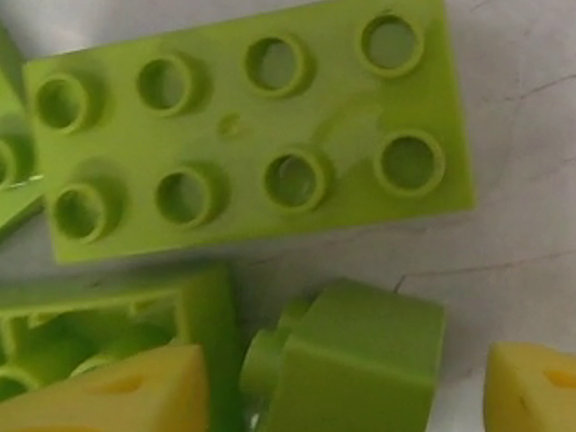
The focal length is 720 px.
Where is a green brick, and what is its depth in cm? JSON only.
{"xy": [302, 118], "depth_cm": 9.9}
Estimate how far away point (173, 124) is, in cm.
10.2
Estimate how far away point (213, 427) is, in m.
0.105
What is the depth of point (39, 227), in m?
0.129
